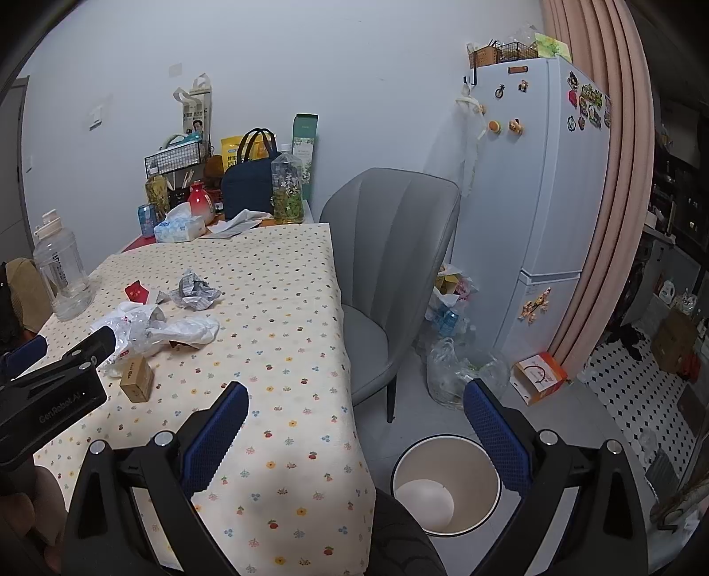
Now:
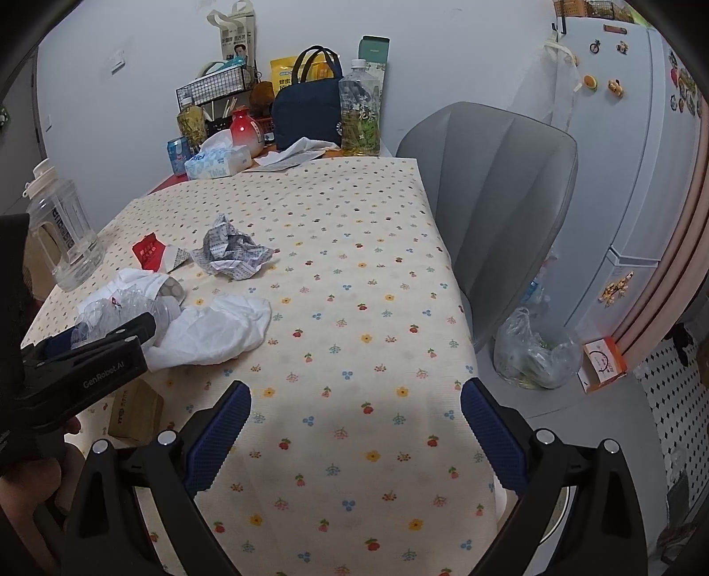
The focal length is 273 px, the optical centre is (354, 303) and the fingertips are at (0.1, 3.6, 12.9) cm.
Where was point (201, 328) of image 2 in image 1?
[180, 329]
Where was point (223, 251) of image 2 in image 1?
[190, 291]
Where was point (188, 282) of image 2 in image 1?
[167, 313]
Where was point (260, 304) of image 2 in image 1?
[213, 321]
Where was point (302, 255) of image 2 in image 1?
[239, 295]
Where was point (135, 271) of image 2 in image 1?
[132, 303]
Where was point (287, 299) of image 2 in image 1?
[229, 319]
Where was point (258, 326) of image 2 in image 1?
[211, 331]
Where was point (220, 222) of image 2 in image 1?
[188, 273]
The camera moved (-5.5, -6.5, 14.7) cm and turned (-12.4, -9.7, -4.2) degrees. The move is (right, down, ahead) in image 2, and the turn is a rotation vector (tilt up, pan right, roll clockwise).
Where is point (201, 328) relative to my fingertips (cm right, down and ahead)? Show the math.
Same point in image 1: (180, 329)
Lens distortion: large, but it mostly cancels out here
With the camera's turn undone = (180, 329) rotated by (12.4, 9.7, 4.2) degrees = (239, 260)
Parallax in y = 260 − 328 = -68 px
Pixels from centre = 260 − 303 = -43 px
Depth = (focal length × move down − pixels from centre × move ahead) / parallax = (273 × (-6.5) − (-43) × 14.7) / (-68) = (-1774.5 − (-632.1)) / (-68) = -1142.4 / (-68) = 16.8 cm
Right of the camera ≈ -10.6 cm
Down from the camera ≈ 1.7 cm
From the fingertips = (right, down, depth) − fingertips = (-10.6, 1.7, 16.8) − (0.1, 3.6, 12.9) = (-10.7, -1.9, 3.9) cm
Is that point where the fingertips would close? no
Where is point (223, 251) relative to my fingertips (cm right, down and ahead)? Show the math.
Same point in image 1: (190, 291)
Lens distortion: large, but it mostly cancels out here
With the camera's turn undone = (190, 291) rotated by (12.4, 9.7, 4.2) degrees = (246, 224)
Parallax in y = 224 − 251 = -27 px
Pixels from centre = 224 − 303 = -79 px
Depth = (focal length × move down − pixels from centre × move ahead) / parallax = (273 × (-6.5) − (-79) × 14.7) / (-27) = (-1774.5 − (-1161.3)) / (-27) = -613.2 / (-27) = 22.7 cm
Right of the camera ≈ -12.1 cm
Down from the camera ≈ -4.8 cm
From the fingertips = (right, down, depth) − fingertips = (-12.1, -4.8, 22.7) − (0.1, 3.6, 12.9) = (-12.2, -8.4, 9.8) cm
Is that point where the fingertips would close? no
